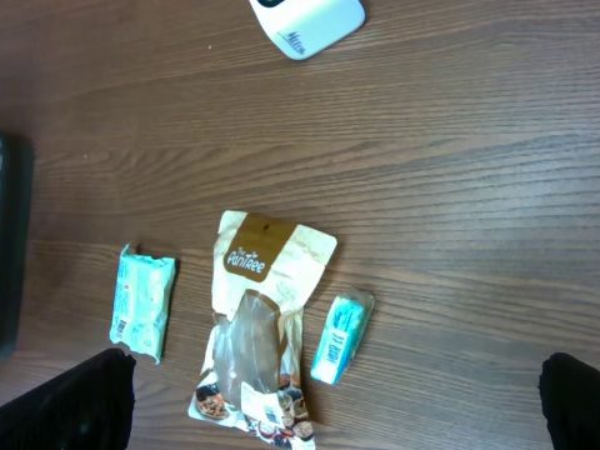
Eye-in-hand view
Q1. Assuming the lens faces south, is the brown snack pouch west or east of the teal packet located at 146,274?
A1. West

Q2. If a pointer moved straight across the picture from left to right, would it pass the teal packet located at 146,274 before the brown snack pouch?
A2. Yes

